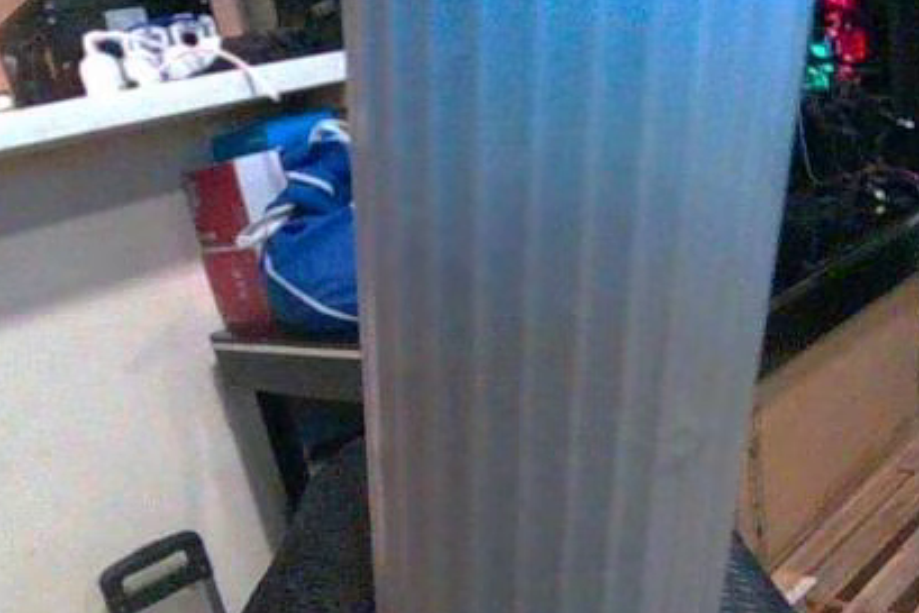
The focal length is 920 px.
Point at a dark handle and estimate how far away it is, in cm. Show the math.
Position in the image: (124, 602)
Endpoints: (104, 598), (205, 550)
Size in pixels = sqrt((205 - 104)**2 + (598 - 550)**2) = 112 px
Actual size ~ 14.3 cm
Distance = focal length * actual size / size in pixels = 920 * 14.3 / 112 = 117.5 cm
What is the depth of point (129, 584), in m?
1.208
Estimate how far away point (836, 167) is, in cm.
108.5
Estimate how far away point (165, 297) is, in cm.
123.0
